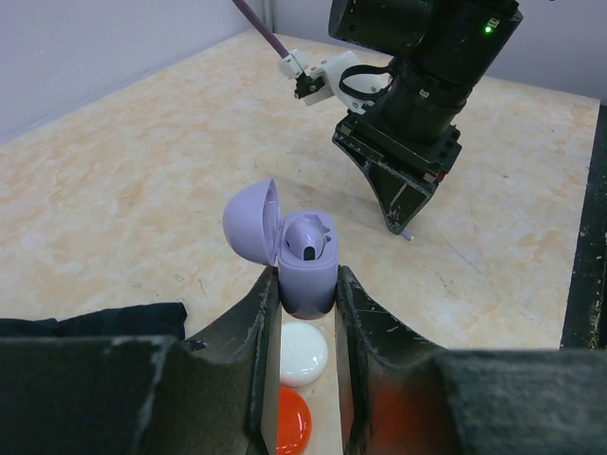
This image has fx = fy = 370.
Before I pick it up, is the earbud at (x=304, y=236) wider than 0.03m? No.
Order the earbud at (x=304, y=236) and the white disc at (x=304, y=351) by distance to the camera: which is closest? earbud
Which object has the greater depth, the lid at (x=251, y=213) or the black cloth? black cloth
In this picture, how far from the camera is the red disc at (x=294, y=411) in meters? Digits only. 0.24
